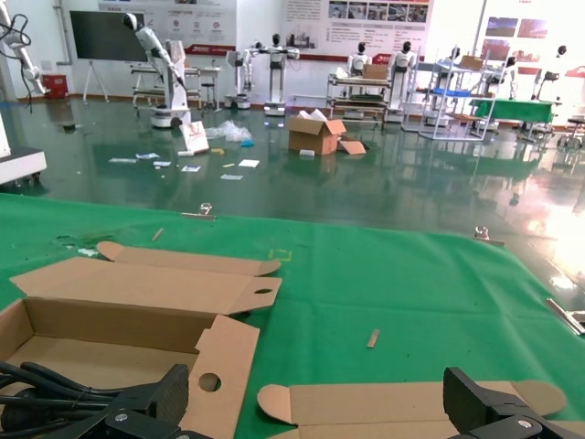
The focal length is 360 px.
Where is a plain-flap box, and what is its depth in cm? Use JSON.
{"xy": [317, 136], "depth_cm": 398.4}
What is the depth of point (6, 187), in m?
2.629
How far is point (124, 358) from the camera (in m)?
0.394
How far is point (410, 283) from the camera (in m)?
0.564
